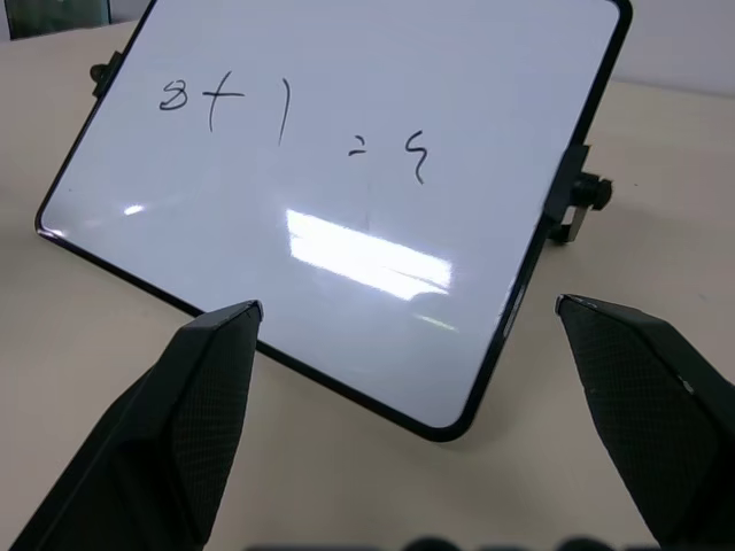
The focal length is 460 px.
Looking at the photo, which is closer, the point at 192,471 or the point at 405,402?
the point at 192,471

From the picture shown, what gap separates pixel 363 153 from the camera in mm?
215

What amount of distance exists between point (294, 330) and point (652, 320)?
15.1 cm

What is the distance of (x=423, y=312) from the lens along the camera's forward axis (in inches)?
7.40

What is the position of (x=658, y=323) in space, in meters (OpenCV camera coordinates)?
(0.051, 0.008, 0.077)

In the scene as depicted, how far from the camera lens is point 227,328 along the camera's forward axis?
0.083 meters

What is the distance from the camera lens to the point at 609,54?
7.52 inches

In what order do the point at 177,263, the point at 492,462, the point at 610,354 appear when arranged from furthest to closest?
the point at 177,263
the point at 492,462
the point at 610,354

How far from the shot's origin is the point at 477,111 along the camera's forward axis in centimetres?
20.2

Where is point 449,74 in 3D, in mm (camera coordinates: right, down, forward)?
(41, -94, 211)

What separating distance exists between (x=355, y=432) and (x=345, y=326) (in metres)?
0.044

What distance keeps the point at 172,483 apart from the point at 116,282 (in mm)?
221

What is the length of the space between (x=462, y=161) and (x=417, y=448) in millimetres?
123

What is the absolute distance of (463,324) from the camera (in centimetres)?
18.1

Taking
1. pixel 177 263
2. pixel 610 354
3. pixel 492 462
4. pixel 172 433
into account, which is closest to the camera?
pixel 172 433

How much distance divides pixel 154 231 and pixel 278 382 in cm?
11.3

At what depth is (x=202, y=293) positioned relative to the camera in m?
0.226

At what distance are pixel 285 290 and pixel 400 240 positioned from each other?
0.191ft

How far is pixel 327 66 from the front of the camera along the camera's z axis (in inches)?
9.24

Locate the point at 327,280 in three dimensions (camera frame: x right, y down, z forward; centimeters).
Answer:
(-1.5, 0.3, 20.5)

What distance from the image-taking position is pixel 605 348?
3.34 inches

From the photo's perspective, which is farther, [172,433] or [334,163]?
[334,163]

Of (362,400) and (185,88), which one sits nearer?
(362,400)
